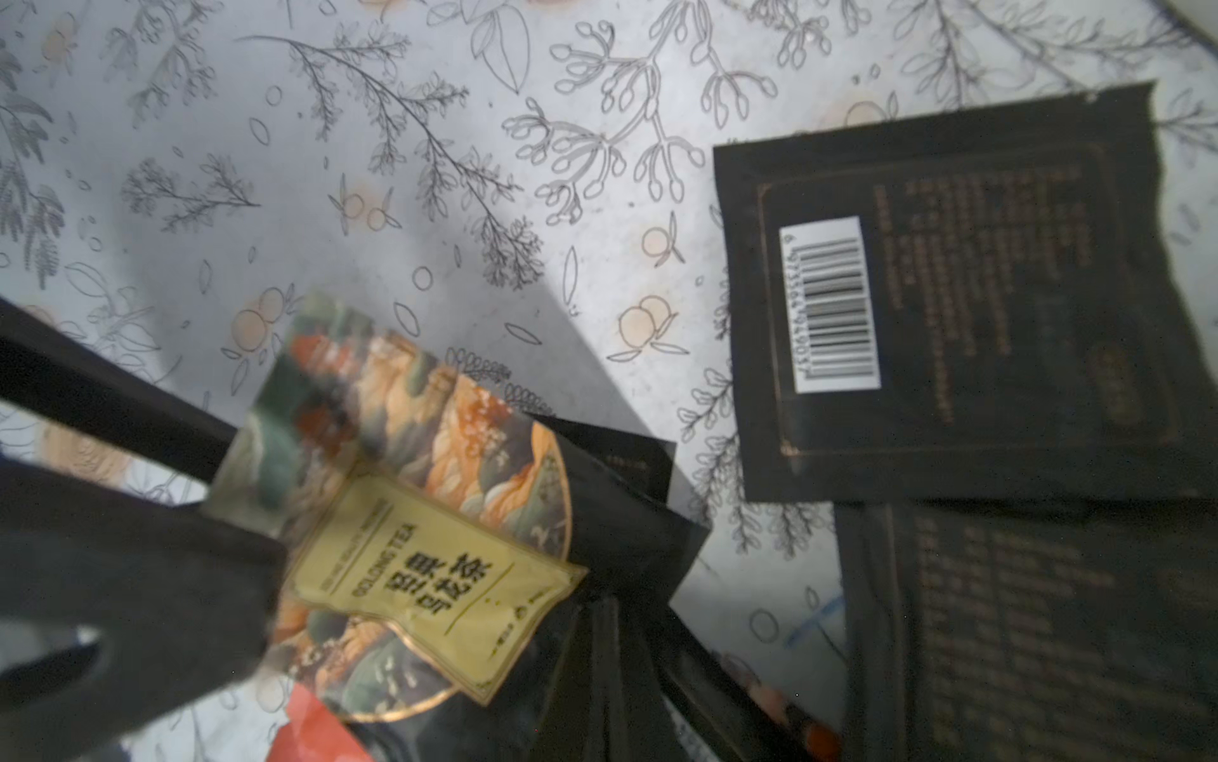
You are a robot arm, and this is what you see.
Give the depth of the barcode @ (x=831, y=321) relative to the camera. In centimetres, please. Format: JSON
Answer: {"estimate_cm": 9.2}
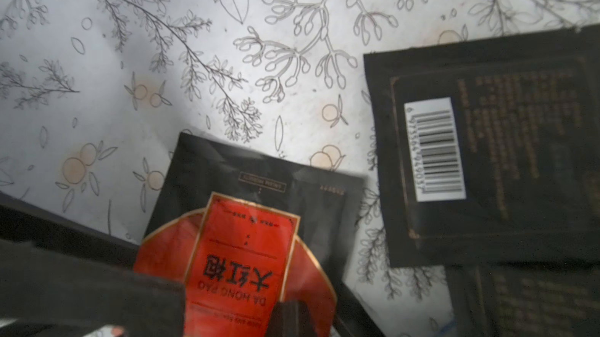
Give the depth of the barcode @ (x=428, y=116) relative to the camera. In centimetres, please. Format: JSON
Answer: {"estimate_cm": 9.7}
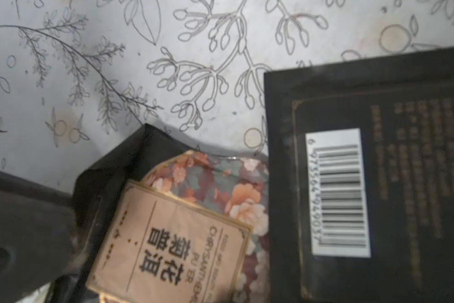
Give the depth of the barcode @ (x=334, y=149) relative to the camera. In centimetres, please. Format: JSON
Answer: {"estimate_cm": 9.6}
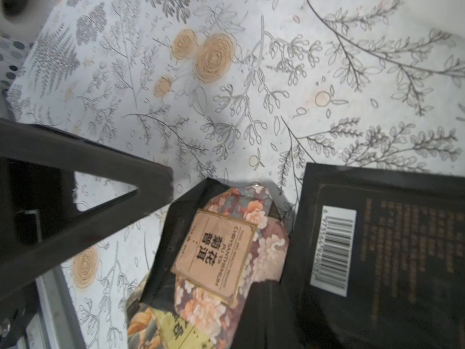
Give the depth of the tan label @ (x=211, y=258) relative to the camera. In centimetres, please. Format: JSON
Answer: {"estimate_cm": 12.1}
